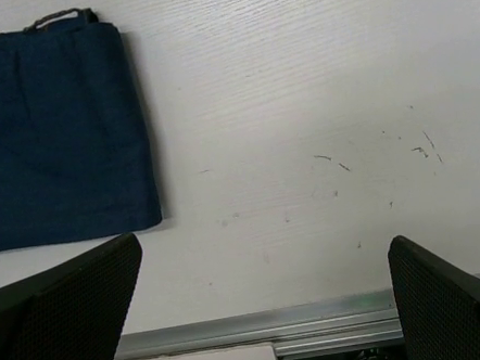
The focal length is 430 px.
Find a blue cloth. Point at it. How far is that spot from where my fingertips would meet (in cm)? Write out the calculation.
Where the fingertips would meet: pixel (262, 242), depth ≈ 14.9 cm
Blue cloth: pixel (42, 161), depth ≈ 40.9 cm
Forward = object depth - fingertip depth = 40.9 - 14.9 = 26.0 cm
Right of the fingertips ≈ -22.4 cm
Down from the fingertips ≈ -5.0 cm
Distance = √(forward² + right² + down²) = √(26.0² + (-22.4)² + (-5.0)²) = 34.7 cm
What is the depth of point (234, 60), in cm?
38.4
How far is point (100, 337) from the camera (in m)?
0.117
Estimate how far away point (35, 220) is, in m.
0.427
